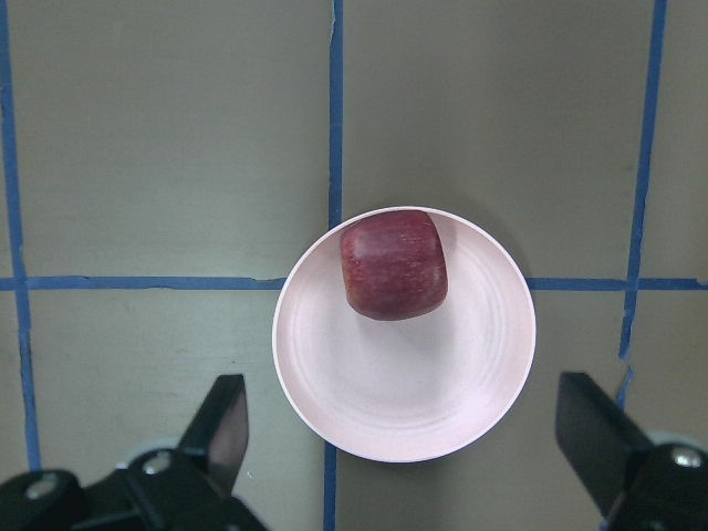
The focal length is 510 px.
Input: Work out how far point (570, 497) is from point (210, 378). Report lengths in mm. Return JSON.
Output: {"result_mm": 297}
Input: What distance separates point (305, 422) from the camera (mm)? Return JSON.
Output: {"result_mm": 363}
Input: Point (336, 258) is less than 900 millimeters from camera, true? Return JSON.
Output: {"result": true}
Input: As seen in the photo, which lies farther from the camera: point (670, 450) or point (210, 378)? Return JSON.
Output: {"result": "point (210, 378)"}
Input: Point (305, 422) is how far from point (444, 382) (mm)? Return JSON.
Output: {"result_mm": 106}
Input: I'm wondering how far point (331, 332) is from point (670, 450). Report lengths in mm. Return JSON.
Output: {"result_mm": 285}
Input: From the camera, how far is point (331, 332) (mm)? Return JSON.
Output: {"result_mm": 375}
